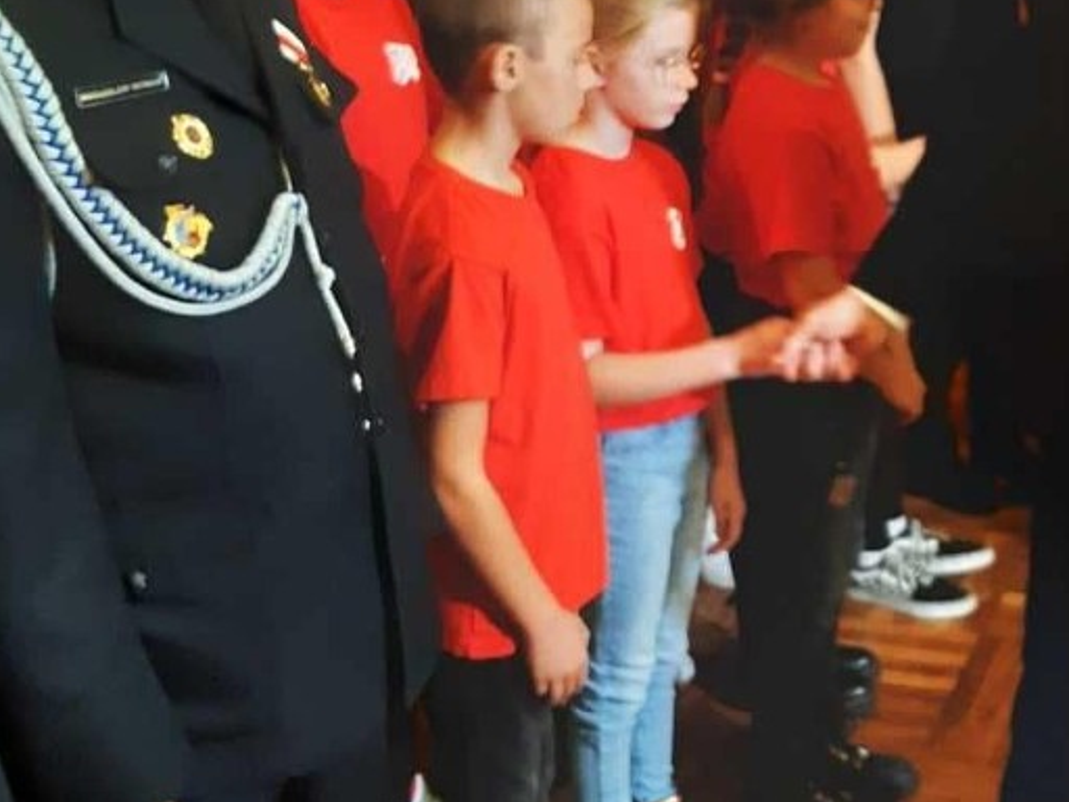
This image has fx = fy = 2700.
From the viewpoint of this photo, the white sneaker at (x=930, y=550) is 433 cm away.
